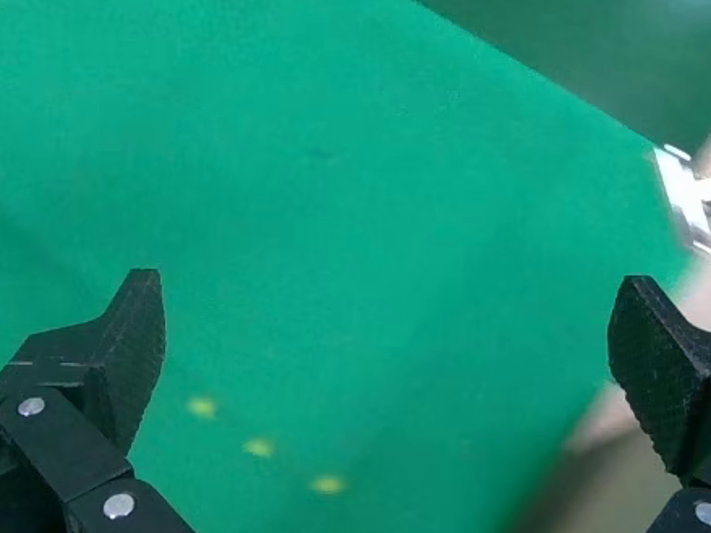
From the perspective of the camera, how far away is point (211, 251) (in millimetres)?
527

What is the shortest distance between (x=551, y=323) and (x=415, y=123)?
0.581 feet

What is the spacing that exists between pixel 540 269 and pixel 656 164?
0.368ft

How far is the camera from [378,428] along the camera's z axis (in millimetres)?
478

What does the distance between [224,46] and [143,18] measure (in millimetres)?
82

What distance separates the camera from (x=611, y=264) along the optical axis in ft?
1.58

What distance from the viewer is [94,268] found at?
536 mm

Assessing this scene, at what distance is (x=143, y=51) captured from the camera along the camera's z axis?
58.4 centimetres

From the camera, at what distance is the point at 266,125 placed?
1.798ft

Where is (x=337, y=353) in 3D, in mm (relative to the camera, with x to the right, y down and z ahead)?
(-13, 61, 496)

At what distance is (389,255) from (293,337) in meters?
0.09

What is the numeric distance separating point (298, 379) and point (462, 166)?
0.19m

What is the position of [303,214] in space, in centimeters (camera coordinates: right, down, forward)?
(-3.9, -3.8, 52.4)

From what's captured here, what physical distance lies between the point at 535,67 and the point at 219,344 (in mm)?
313

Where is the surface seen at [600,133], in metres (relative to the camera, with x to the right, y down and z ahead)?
(0.175, -0.095, 0.507)

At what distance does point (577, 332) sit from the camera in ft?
1.55

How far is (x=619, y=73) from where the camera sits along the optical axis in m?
0.52

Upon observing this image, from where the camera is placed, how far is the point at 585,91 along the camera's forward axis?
0.52 meters
